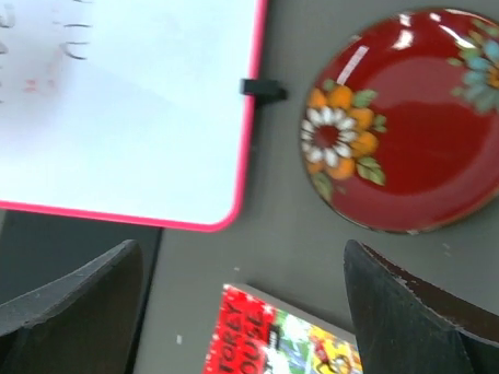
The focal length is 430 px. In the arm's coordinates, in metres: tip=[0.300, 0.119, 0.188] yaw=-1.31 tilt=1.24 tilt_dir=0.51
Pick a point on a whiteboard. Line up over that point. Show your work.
Whiteboard: pixel (80, 55)
Spot straight below the gripper: (396, 282)
Error right in the picture: about -0.212 m
Error up in the picture: about 0.190 m
Picture right, in the arm's axes = (cos(yaw), sin(yaw)) = (cos(-1.31), sin(-1.31)) = (0.258, -0.966)
Picture up, in the arm's axes = (-sin(yaw), cos(yaw)) = (0.966, 0.258)
Move = error right * picture right + error up * picture up = -0.212 * (0.258, -0.966) + 0.190 * (0.966, 0.258) = (0.129, 0.254) m
Target = tip + move = (0.300, 0.119) + (0.129, 0.254) = (0.429, 0.373) m
Length of the move = sqrt(0.129^2 + 0.254^2) = 0.285 m
Lined up before moving (within 0.02 m)? 0.285 >= 0.02, so no
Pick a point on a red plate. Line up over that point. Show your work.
Red plate: pixel (422, 115)
Spot straight below the gripper: (396, 282)
Error right in the picture: about 0.033 m
Error up in the picture: about 0.110 m
Picture right, in the arm's axes = (cos(yaw), sin(yaw)) = (cos(-1.31), sin(-1.31)) = (0.258, -0.966)
Picture up, in the arm's axes = (-sin(yaw), cos(yaw)) = (0.966, 0.258)
Move = error right * picture right + error up * picture up = 0.033 * (0.258, -0.966) + 0.110 * (0.966, 0.258) = (0.115, -0.003) m
Target = tip + move = (0.300, 0.119) + (0.115, -0.003) = (0.415, 0.116) m
Length of the move = sqrt(0.115^2 + (-0.003)^2) = 0.115 m
Lined up before moving (within 0.02 m)? 0.115 >= 0.02, so no
